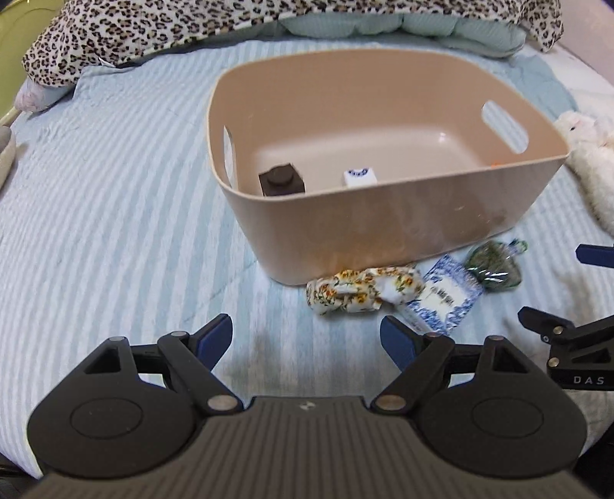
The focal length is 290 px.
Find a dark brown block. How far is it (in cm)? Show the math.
Position in the image: (282, 179)
Endpoints: (260, 186), (301, 177)
Size in pixels = √((301 − 260)² + (186 − 177)²) = 42 px
Physical size ≈ 3.6 cm
Distance = focal length × physical size ÷ size in pixels = 290 × 3.6 ÷ 42 = 24.9 cm
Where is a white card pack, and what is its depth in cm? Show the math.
Position in the image: (360, 177)
Endpoints: (343, 179), (375, 176)
Size in pixels = √((375 − 343)² + (179 − 176)²) = 32 px
Physical size ≈ 3.3 cm
Distance = focal length × physical size ÷ size in pixels = 290 × 3.3 ÷ 32 = 29.9 cm
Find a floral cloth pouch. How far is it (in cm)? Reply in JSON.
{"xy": [360, 291], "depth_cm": 17.3}
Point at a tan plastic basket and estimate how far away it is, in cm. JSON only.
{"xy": [383, 230], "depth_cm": 16.8}
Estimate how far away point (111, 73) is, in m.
0.50
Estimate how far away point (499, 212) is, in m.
0.20
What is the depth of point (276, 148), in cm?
31.7
